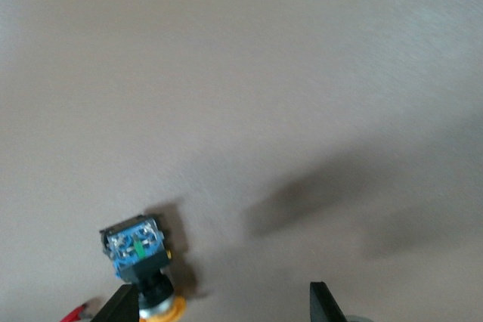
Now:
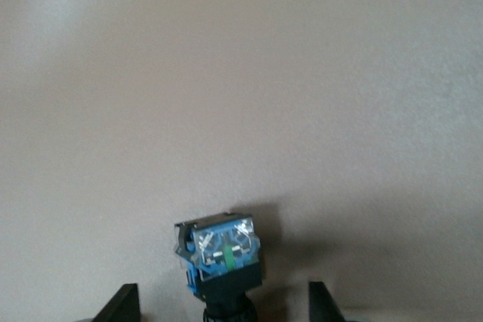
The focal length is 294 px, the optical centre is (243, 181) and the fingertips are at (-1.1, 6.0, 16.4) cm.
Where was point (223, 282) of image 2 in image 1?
[138, 268]
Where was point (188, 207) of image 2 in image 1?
[113, 212]
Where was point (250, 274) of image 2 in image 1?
[159, 258]
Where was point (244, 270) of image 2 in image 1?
[153, 256]
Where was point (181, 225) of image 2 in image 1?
[103, 231]
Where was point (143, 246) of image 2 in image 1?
[86, 246]
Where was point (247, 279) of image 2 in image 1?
[157, 262]
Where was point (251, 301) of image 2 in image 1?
[165, 275]
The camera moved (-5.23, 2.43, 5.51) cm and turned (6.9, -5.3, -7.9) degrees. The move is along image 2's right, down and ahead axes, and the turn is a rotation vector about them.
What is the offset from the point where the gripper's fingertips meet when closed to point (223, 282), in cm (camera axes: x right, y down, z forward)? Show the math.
In image 1: (138, 268)
Lens distortion: small
With the camera's turn undone = (138, 268) rotated by (-6.9, 5.3, 7.9) degrees = (151, 291)
Parallax in x = 151 - 223 = -72 px
Pixels from centre = 151 - 243 = -92 px
Depth = (focal length · move right - pixels from centre · move ahead) / parallax = (294 · (-5.23) - (-92) · 5.51) / (-72) = (-1537.62 - (-506.92)) / (-72) = -1030.7 / (-72) = 14.3 cm
Right of the camera = (x - centre x) · depth / focal length = (223 - 243) · 14.3 / 294 = -1.0 cm
Down from the camera = (y - centre y) · depth / focal length = (282 - 181) · 14.3 / 294 = 4.9 cm
Offset = (right, down, depth) - fingertips = (-1.0, 4.9, 14.3) - (-1.1, 6.0, 16.4) = (0.1, -1.1, -2.1) cm
Between the fingers? maybe
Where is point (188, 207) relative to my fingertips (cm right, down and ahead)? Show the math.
In image 1: (113, 212)
Lens distortion: small
With the camera's turn undone = (113, 212) rotated by (-6.9, 5.3, 7.9) degrees = (137, 230)
Parallax in x = 137 - 188 = -51 px
Pixels from centre = 137 - 243 = -106 px
Depth = (focal length · move right - pixels from centre · move ahead) / parallax = (294 · (-5.23) - (-106) · 5.51) / (-51) = (-1537.62 - (-584.06)) / (-51) = -953.56 / (-51) = 18.7 cm
Right of the camera = (x - centre x) · depth / focal length = (188 - 243) · 18.7 / 294 = -3.5 cm
Down from the camera = (y - centre y) · depth / focal length = (207 - 181) · 18.7 / 294 = 1.7 cm
Offset = (right, down, depth) - fingertips = (-3.5, 1.7, 18.7) - (-1.1, 6.0, 16.4) = (-2.4, -4.3, 2.3) cm
Between the fingers? no
